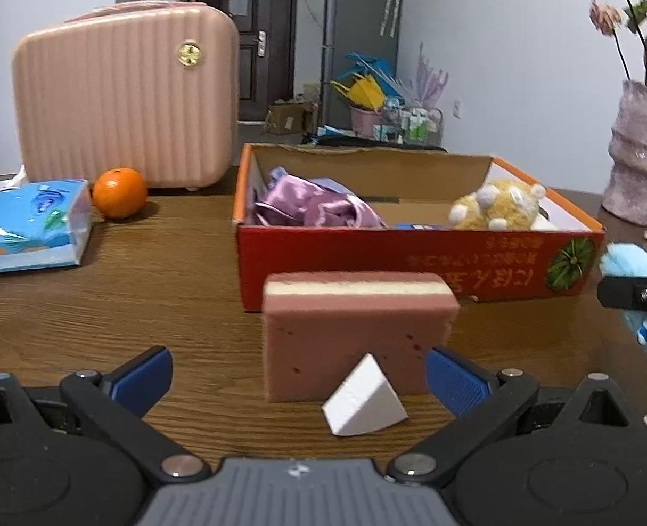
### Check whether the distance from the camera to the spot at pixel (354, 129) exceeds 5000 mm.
No.

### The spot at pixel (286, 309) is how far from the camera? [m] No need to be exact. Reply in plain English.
The distance from the camera to the spot at pixel (286, 309) is 0.19 m.

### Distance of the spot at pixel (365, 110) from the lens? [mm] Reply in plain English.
Looking through the camera, the spot at pixel (365, 110) is about 2522 mm away.

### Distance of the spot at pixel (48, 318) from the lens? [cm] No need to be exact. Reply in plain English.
Measured from the camera, the spot at pixel (48, 318) is 25 cm away.

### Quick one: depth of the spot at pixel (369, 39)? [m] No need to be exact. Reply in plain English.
Looking through the camera, the spot at pixel (369, 39) is about 2.61 m away.

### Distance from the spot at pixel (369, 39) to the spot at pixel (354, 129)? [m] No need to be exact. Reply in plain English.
A straight line from the spot at pixel (354, 129) to the spot at pixel (369, 39) would be 0.71 m long.

